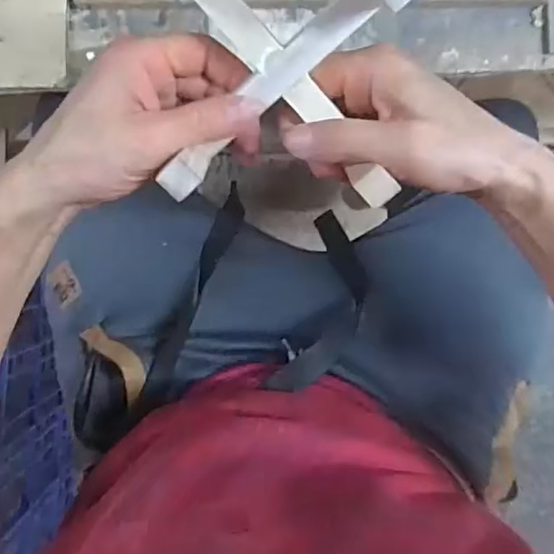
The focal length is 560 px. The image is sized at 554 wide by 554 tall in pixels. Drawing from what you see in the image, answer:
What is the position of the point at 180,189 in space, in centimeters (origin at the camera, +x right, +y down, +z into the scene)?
(-5.0, -4.6, 28.5)

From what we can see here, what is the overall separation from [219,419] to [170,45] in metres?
0.24

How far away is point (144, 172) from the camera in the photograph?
28.8cm

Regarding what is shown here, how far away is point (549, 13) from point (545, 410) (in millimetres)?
907

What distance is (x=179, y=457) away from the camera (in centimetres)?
34.8

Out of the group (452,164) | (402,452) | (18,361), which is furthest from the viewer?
(18,361)

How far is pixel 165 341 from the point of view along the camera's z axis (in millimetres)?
513

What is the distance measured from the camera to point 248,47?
28.7 centimetres

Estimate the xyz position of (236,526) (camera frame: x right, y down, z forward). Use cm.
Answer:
(-2.0, 11.3, 28.0)

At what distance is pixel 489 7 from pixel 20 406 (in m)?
0.80

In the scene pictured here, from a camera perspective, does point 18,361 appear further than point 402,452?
Yes

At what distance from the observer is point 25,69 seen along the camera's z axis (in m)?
0.50

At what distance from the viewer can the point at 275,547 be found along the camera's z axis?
0.877ft

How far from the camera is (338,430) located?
40.2 centimetres

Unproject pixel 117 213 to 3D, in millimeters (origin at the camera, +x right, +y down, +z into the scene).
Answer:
(-158, -65, 542)

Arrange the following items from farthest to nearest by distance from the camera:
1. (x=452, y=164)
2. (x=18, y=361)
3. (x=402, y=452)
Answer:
(x=18, y=361)
(x=402, y=452)
(x=452, y=164)

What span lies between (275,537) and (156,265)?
0.32m

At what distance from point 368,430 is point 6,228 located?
0.28 meters

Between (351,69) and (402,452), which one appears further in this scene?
(402,452)

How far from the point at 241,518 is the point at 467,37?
471 mm

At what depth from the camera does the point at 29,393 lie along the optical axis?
84.8 centimetres

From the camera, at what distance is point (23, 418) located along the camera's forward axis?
841mm
